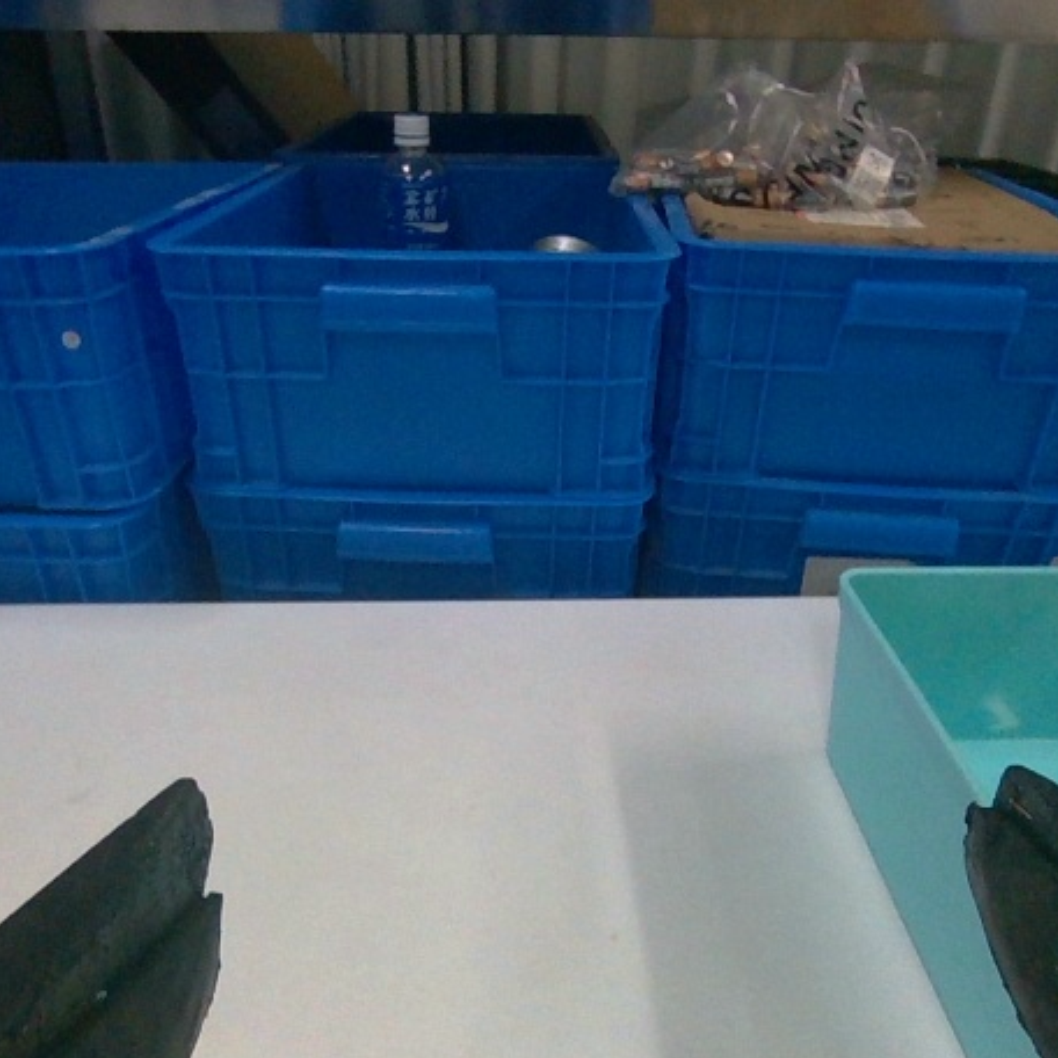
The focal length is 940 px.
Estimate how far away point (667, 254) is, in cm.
54.8
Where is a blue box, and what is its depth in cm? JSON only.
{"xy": [836, 365], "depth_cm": 60.8}
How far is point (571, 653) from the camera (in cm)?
55.5
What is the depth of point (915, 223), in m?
0.72
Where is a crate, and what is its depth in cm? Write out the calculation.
Position in the image: (486, 365)
Endpoints: (178, 325), (656, 330)
Apparent span = √((656 - 178)² + (330 - 325)²) = 478 px
True span ≈ 29.0 cm
Distance = focal length · true span / apparent span = 940 · 29.0 / 478 = 57.0 cm
